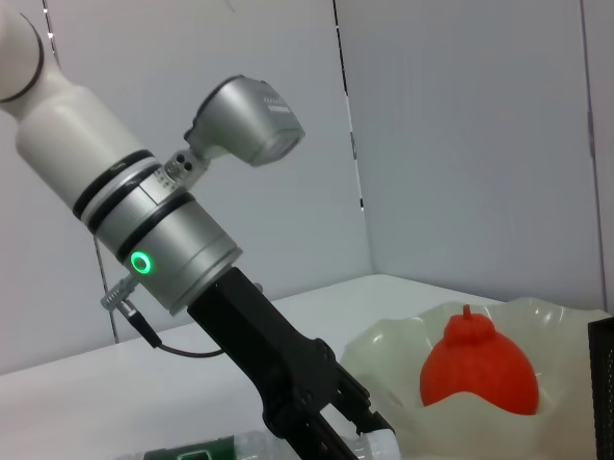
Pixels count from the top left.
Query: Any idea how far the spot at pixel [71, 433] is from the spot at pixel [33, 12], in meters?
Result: Estimated: 0.499 meters.
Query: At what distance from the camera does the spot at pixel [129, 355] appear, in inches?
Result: It's 30.1 inches away.
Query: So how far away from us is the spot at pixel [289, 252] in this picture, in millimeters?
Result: Approximately 942 millimeters.
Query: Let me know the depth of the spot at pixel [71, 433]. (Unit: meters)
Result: Depth: 0.559 meters.
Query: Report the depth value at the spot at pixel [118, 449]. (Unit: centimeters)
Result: The depth is 51.4 centimeters.
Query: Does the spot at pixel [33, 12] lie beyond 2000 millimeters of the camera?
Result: no
